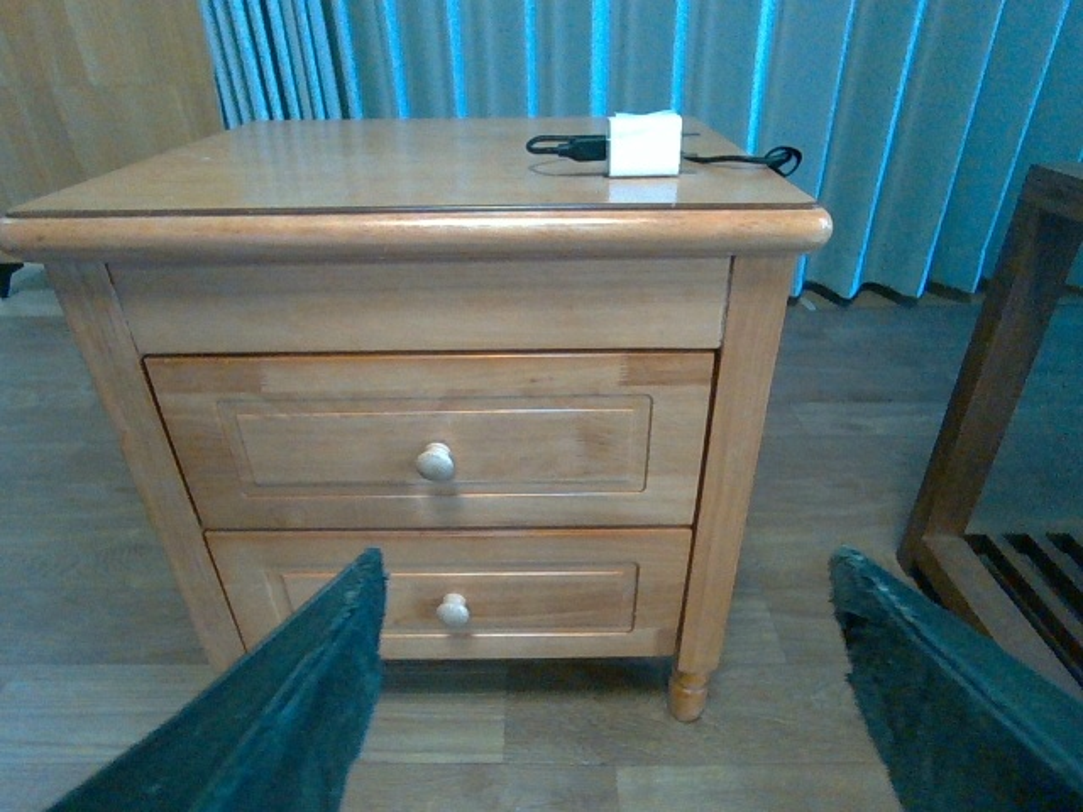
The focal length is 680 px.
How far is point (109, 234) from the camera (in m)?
0.38
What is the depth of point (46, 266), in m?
0.40
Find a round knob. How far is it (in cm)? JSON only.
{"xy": [434, 460], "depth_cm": 44.9}
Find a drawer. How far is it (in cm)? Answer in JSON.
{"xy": [307, 440], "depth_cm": 46.5}
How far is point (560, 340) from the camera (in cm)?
42.5
